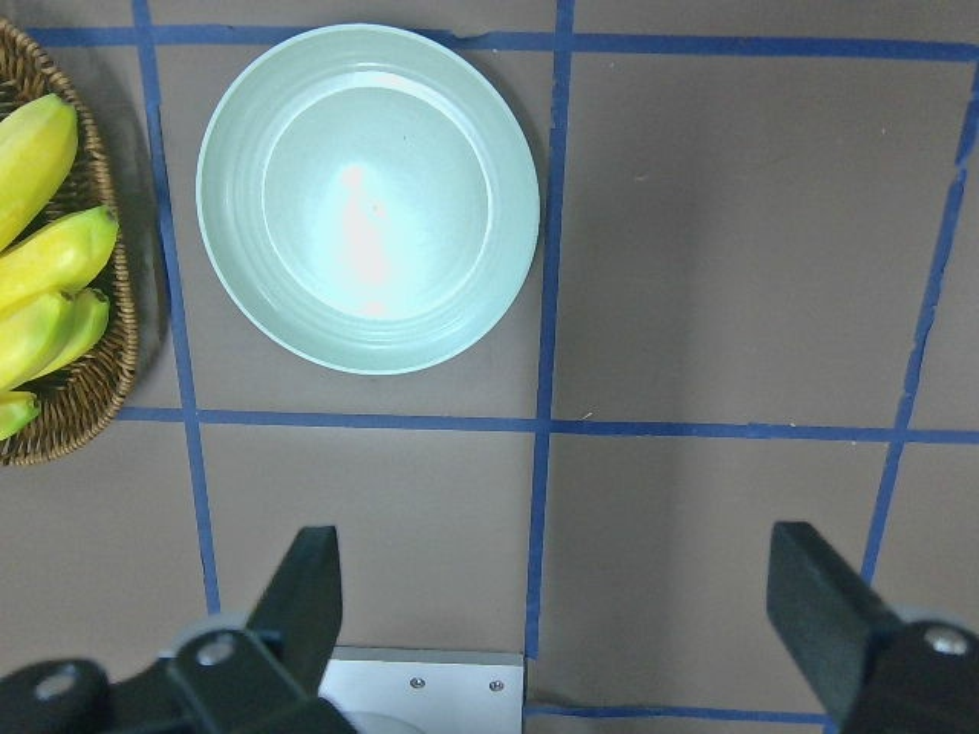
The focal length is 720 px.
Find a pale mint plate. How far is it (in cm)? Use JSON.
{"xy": [369, 202], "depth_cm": 42.9}
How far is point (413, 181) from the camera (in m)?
0.425
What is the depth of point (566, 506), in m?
0.504
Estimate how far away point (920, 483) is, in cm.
49.3
